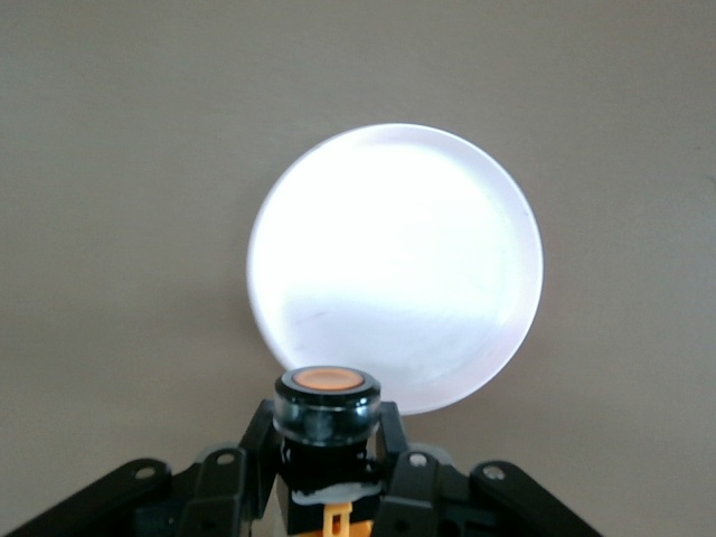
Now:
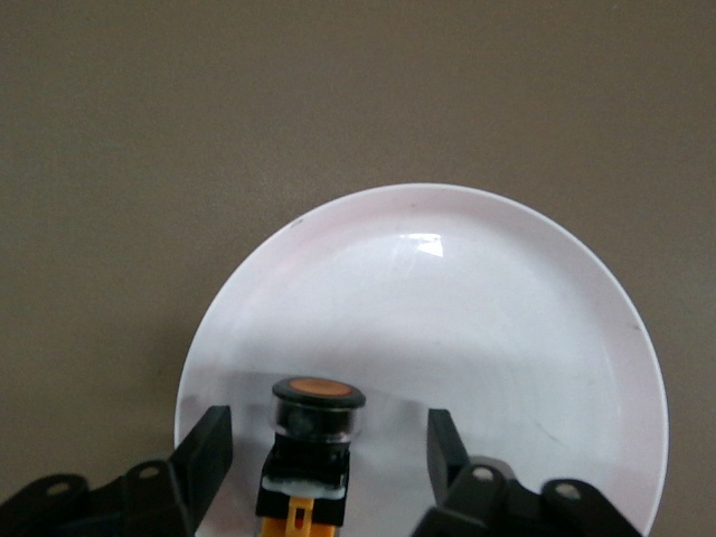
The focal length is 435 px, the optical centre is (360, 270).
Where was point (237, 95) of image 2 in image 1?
[277, 64]
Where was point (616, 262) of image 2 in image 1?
[525, 173]
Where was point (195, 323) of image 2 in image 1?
[255, 212]
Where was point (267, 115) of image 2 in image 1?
[297, 77]
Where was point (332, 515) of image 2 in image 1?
moved
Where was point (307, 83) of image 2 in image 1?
[322, 55]
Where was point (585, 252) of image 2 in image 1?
[496, 164]
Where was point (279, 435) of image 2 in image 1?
moved
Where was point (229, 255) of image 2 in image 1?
[275, 169]
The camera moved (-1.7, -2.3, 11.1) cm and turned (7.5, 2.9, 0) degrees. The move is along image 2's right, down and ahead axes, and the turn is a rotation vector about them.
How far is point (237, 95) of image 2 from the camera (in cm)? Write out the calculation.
Same point in image 1: (277, 64)
Lens distortion: small
Without the rotation = (277, 64) rotated by (-7.5, -2.9, 0) degrees = (259, 128)
Shift in y = 128 - 95 = 33 px
Pixels from centre = 128 - 270 = -142 px
Depth = (focal length · move down - pixels from centre · move ahead) / shift = (435 · (-2.3) - (-142) · 11.1) / 33 = (-1000.5 - (-1576.2)) / 33 = 575.7 / 33 = 17.4 cm
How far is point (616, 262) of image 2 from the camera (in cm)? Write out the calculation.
Same point in image 1: (525, 173)
Lens distortion: small
Without the rotation = (525, 173) rotated by (-7.5, -2.9, 0) degrees = (497, 233)
Shift in x = 497 - 616 = -119 px
Pixels from centre = 497 - 360 = 137 px
Depth = (focal length · move right - pixels from centre · move ahead) / shift = (435 · (-1.7) - 137 · 11.1) / (-119) = (-739.5 - 1520.7) / (-119) = -2260.2 / (-119) = 19.0 cm
